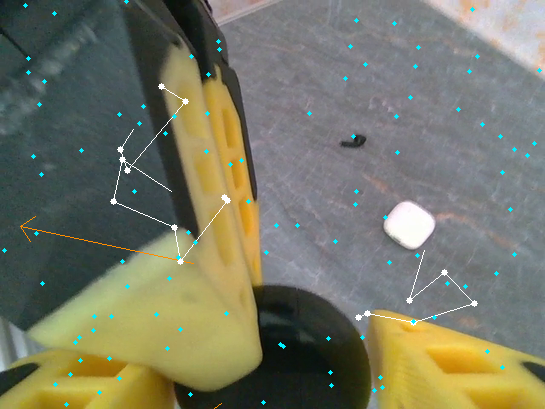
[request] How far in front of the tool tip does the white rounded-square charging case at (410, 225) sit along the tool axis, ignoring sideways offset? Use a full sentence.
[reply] Only counting the approach direction, the white rounded-square charging case at (410, 225) is forward of the fingertip plane by 23.2 centimetres.
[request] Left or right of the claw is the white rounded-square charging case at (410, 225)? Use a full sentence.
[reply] The white rounded-square charging case at (410, 225) is positioned to the gripper's right.
